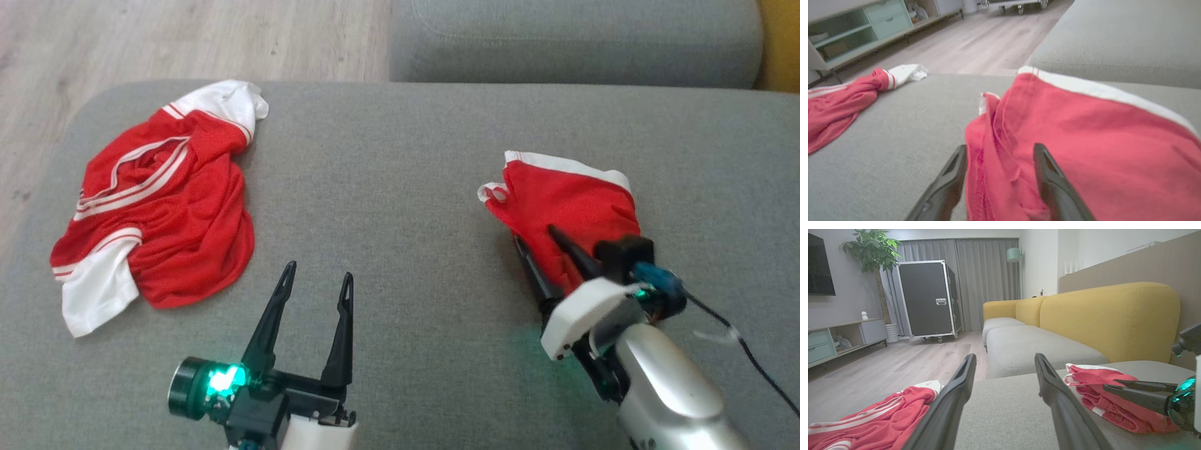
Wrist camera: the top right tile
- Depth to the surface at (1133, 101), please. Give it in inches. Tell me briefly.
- Relative to the camera, the surface at (1133, 101) sits at a depth of 6 in.
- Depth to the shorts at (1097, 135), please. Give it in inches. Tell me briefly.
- Relative to the camera, the shorts at (1097, 135) sits at a depth of 5 in.
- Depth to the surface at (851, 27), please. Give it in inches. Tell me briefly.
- Relative to the camera, the surface at (851, 27) sits at a depth of 73 in.
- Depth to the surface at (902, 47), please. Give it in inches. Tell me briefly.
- Relative to the camera, the surface at (902, 47) sits at a depth of 86 in.
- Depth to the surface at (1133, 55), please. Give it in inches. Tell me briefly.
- Relative to the camera, the surface at (1133, 55) sits at a depth of 17 in.
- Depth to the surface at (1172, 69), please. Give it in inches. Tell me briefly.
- Relative to the camera, the surface at (1172, 69) sits at a depth of 15 in.
